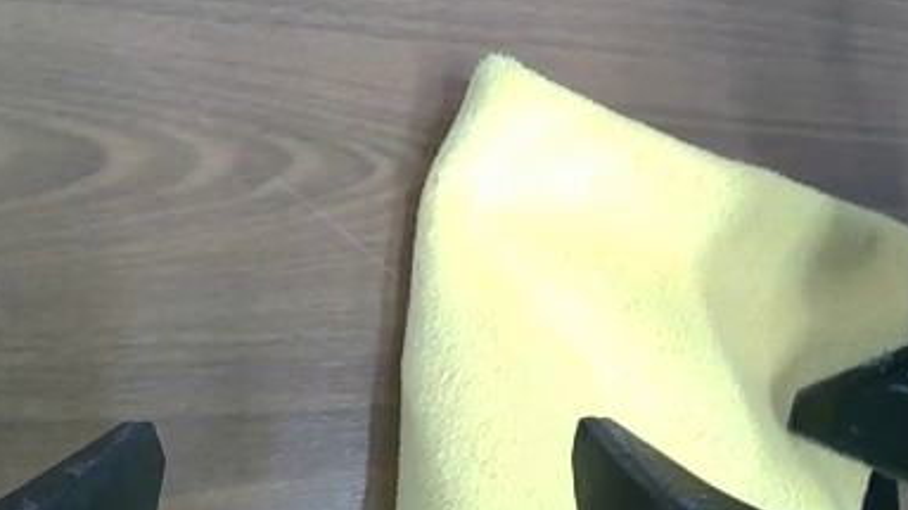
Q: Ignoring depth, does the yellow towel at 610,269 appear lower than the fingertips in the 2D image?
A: No
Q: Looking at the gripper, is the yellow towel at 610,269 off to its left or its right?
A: Right
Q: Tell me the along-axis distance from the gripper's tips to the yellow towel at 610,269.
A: 8.9 cm
